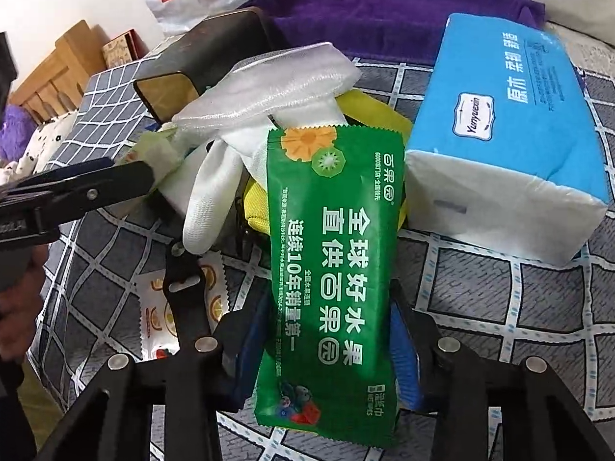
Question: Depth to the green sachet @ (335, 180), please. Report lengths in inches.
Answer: 4.3

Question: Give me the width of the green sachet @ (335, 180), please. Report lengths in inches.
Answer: 1.6

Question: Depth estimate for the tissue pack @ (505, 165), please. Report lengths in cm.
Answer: 9.3

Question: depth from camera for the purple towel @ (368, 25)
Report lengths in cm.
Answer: 22.1

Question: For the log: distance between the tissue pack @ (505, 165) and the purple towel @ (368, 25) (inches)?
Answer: 7.6

